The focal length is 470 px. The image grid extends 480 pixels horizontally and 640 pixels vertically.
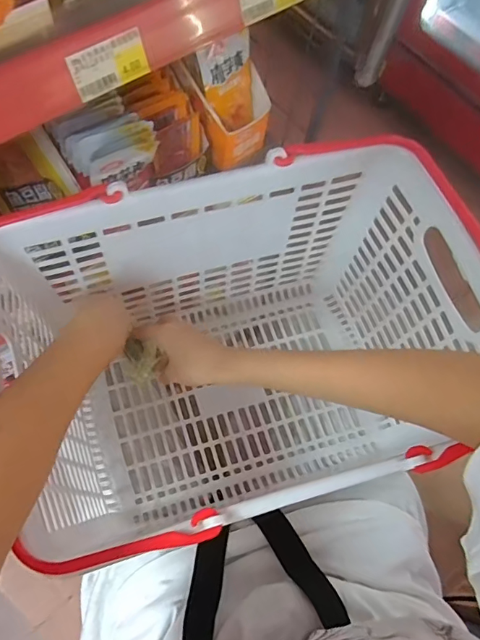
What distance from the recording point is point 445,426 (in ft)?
1.128

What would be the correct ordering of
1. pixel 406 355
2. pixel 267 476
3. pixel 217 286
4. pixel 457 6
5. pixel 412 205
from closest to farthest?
pixel 406 355
pixel 412 205
pixel 267 476
pixel 217 286
pixel 457 6

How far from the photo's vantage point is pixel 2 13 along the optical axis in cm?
31.2

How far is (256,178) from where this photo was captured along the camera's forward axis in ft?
1.533

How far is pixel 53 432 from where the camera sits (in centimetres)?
31.8

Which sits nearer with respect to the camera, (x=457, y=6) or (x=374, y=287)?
(x=374, y=287)

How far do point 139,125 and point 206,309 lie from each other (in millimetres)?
242

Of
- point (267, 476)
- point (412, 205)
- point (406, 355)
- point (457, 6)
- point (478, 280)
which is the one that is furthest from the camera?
point (457, 6)

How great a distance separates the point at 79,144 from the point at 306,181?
0.221 meters

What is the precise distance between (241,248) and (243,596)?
0.373m

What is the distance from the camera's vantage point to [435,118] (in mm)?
1458

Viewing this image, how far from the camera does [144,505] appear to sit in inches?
20.22

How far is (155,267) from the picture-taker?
1.736 feet

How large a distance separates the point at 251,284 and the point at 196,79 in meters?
0.238

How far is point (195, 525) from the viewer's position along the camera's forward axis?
312 millimetres

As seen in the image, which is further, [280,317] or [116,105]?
[280,317]

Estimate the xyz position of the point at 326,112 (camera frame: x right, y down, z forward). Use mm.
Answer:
(289, -700, 1714)

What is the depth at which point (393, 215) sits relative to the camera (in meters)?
0.514

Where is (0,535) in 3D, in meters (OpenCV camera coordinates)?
(-0.136, 0.122, 0.244)

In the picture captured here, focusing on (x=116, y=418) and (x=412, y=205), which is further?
(x=116, y=418)

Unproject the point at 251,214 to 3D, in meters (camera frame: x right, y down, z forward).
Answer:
(0.010, -0.108, 0.508)

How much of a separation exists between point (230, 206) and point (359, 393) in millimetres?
228

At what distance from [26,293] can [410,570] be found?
1.633 ft
